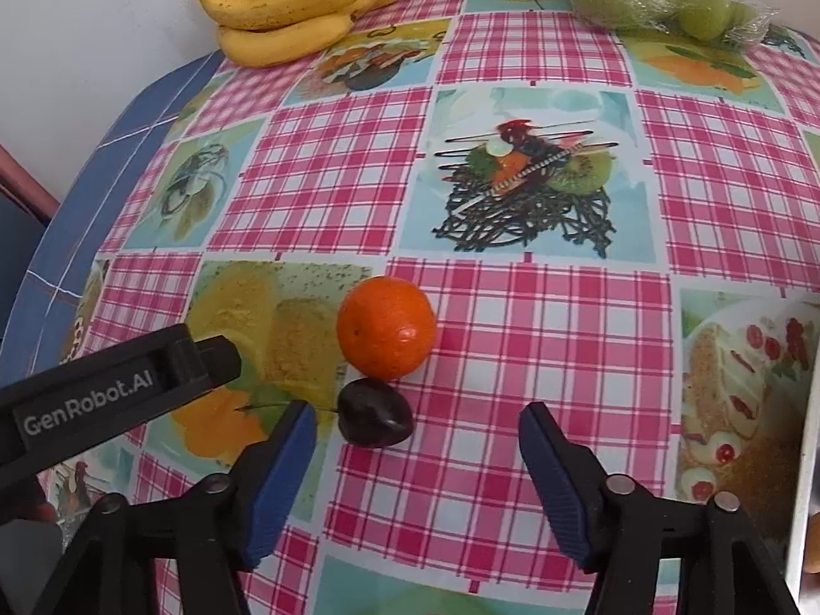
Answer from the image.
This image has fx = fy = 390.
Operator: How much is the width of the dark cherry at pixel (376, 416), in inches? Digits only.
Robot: 1.0
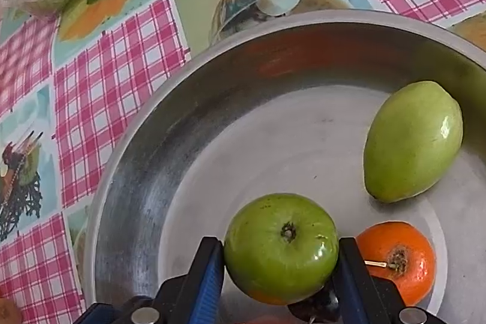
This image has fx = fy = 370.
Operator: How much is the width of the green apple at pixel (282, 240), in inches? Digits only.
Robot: 1.3
